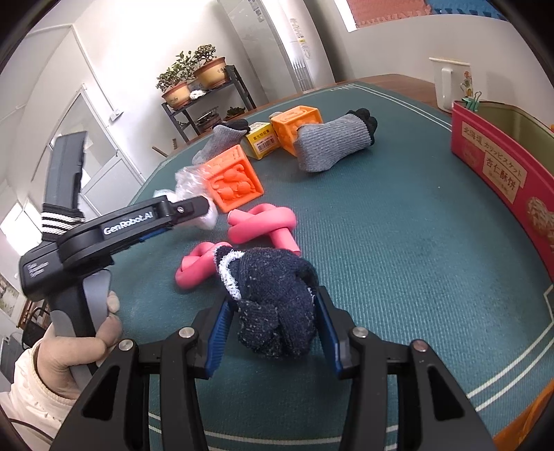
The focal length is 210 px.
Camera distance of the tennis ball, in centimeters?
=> tennis ball not found
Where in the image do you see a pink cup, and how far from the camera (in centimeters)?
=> not in this picture
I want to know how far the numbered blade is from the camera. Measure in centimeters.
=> not found
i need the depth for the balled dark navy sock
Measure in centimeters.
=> 9.1 centimeters
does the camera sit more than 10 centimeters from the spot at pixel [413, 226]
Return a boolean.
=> true
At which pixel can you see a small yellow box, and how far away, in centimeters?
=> [262, 140], 29.5 centimeters
